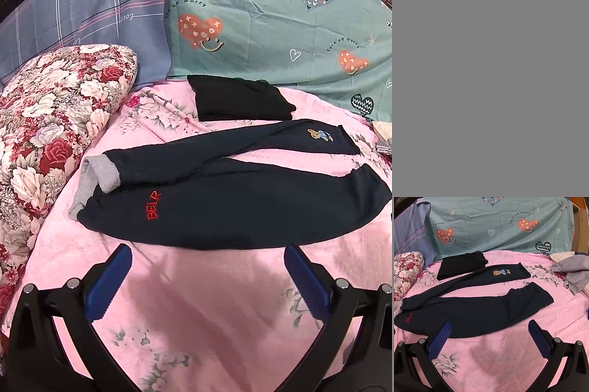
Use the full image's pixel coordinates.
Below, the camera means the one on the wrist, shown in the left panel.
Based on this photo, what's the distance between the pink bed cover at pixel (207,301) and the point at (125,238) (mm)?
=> The distance is about 133 mm.
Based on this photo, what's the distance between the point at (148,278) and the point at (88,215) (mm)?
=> The distance is about 124 mm.
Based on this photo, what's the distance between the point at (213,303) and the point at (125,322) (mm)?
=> The distance is about 103 mm.
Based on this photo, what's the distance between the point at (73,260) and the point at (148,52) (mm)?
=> The distance is about 604 mm.
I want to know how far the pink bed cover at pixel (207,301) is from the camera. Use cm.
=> The pink bed cover at pixel (207,301) sits about 18.7 cm away.
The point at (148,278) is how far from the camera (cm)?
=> 20.4 cm or so.
